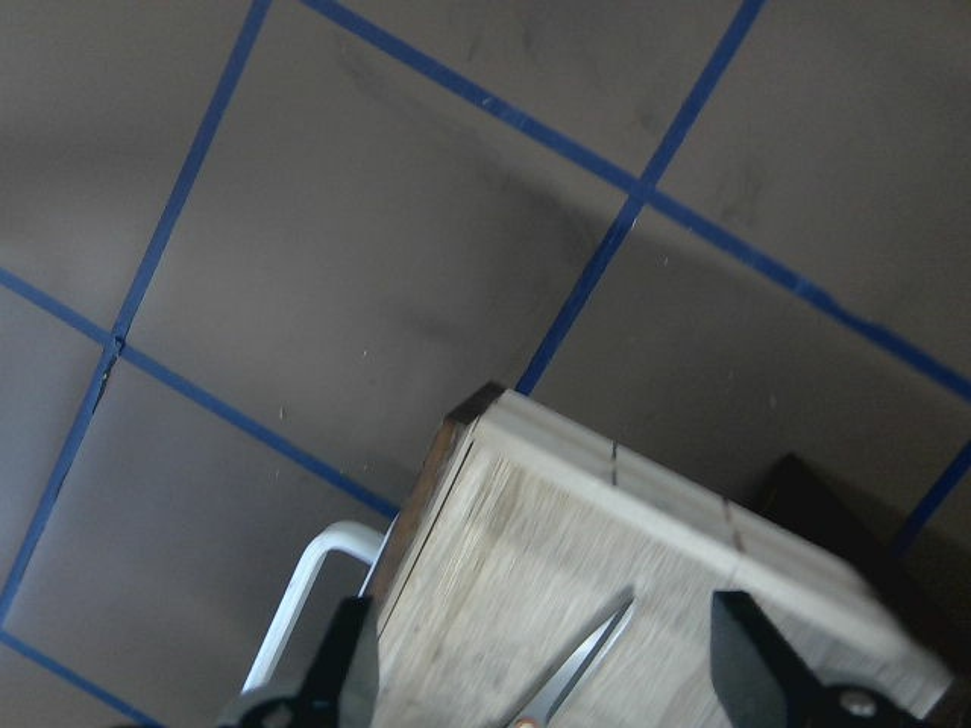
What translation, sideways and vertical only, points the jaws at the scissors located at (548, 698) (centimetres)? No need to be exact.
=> The planar move that aligns the end effector with the scissors located at (548, 698) is 1 centimetre right and 11 centimetres down.
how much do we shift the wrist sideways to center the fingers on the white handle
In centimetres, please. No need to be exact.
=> For the fingers to line up with the white handle, the hand should shift 7 centimetres left.
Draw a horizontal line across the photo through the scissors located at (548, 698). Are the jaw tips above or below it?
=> The jaw tips appear above the scissors located at (548, 698) in the photo.
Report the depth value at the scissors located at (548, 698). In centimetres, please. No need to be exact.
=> From the viewpoint of this photo, the scissors located at (548, 698) is 33 centimetres away.
